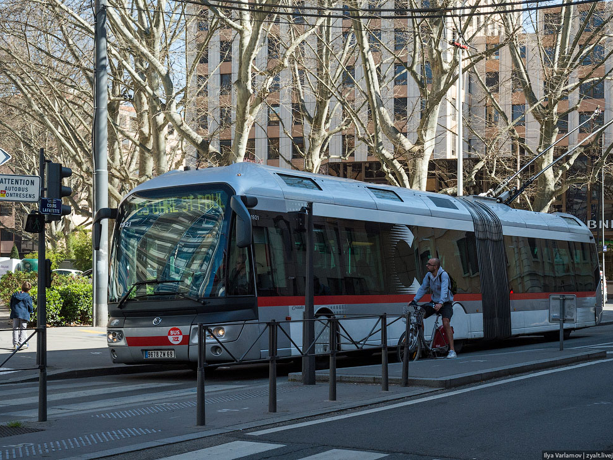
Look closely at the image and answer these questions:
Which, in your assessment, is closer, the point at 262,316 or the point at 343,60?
the point at 262,316

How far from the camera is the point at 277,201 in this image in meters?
12.9

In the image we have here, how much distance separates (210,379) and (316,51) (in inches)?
715

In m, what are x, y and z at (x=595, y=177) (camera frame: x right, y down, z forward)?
(10.02, -1.82, 28.34)

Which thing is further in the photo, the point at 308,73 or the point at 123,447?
the point at 308,73

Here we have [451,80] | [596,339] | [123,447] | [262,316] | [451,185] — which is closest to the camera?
[123,447]

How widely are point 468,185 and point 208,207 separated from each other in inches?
889

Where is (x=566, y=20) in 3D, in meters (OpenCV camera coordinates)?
(8.62, -6.93, 27.00)

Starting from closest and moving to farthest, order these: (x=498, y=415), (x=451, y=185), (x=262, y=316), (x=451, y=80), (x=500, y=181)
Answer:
1. (x=498, y=415)
2. (x=262, y=316)
3. (x=451, y=80)
4. (x=500, y=181)
5. (x=451, y=185)

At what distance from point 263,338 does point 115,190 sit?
19.3 meters

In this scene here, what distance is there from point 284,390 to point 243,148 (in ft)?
38.4

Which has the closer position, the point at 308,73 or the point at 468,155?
the point at 308,73

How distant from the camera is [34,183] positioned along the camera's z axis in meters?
9.06

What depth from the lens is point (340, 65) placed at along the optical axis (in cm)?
2702

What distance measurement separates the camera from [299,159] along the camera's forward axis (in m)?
57.3

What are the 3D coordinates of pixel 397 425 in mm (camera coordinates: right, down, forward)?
(869, 1861, 7751)

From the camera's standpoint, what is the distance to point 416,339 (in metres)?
14.1

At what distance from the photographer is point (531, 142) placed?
5233 centimetres

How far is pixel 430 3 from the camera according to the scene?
83.1ft

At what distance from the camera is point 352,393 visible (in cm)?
992

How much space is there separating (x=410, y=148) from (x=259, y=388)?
45.8 feet

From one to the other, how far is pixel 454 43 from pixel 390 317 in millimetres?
15290

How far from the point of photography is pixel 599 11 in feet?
95.2
